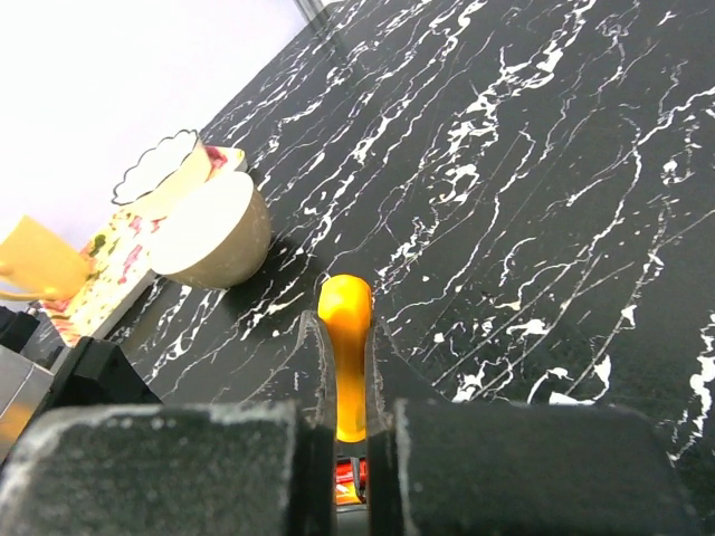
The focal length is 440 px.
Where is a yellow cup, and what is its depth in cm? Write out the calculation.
Location: (28, 262)
Endpoints: (17, 300), (60, 237)
Apparent size = √((60 - 17)² + (300 - 237)²) = 76 px
Actual size ≈ 9.1 cm
Distance from the camera = focal length × actual size / apparent size = 440 × 9.1 / 76 = 52.7 cm
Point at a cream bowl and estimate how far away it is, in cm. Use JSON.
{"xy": [212, 229], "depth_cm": 42.4}
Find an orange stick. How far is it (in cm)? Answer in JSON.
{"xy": [344, 335], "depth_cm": 12.8}
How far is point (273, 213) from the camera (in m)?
0.450
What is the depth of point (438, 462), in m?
0.036
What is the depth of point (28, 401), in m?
0.153
